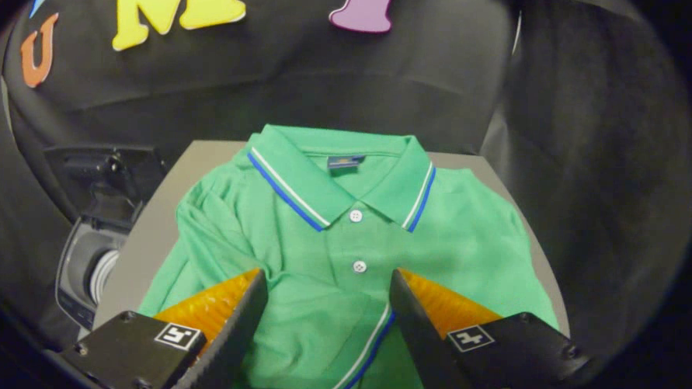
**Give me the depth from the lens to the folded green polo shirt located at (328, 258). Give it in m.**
0.157 metres from the camera.

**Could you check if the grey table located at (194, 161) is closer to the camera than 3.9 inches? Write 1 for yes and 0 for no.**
0

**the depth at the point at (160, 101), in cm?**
It's 46.7 centimetres away.

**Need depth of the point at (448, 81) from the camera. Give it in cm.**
The depth is 52.0 centimetres.

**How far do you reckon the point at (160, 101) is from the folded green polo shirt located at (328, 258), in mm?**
About 644 millimetres.

